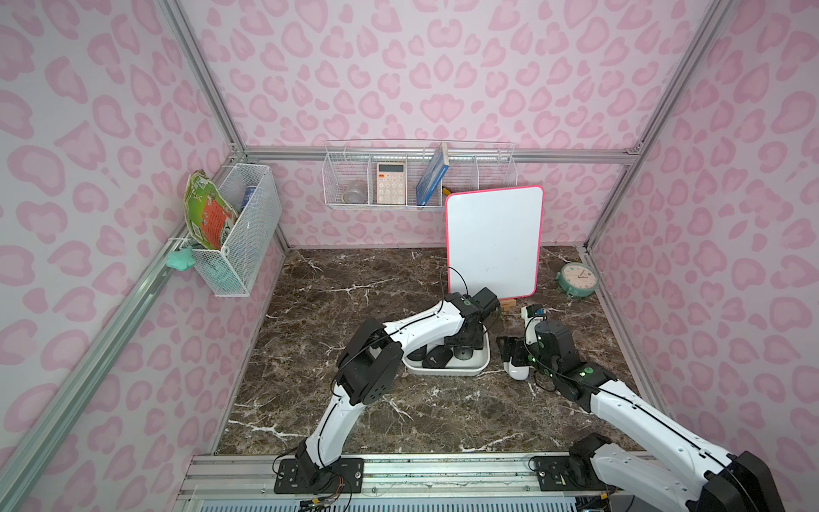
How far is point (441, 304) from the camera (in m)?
0.662
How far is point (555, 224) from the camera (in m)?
1.199
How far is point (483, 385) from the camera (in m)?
0.889
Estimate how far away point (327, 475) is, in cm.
65.0
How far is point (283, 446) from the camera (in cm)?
79.7
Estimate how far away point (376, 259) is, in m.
1.201
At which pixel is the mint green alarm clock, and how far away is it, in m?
(576, 280), 1.090 m
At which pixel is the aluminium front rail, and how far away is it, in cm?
(254, 477), 76.6 cm
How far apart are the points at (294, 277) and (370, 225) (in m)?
0.334
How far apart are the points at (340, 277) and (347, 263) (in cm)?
7.0
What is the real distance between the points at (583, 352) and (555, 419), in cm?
22.9
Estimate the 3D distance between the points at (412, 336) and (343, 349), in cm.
46.8
